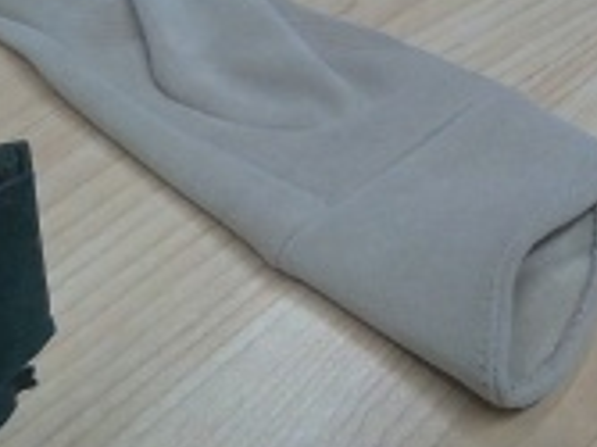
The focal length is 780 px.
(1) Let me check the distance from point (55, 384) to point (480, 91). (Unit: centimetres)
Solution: Roughly 14.2 centimetres.
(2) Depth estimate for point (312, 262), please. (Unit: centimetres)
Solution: I'd estimate 17.5 centimetres.
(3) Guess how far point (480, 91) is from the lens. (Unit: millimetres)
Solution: It's 225 millimetres away.
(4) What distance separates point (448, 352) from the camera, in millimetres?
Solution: Point (448, 352) sits about 155 millimetres away.
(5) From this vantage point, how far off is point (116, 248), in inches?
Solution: Estimated at 7.1 inches.
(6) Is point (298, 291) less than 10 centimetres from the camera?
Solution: No
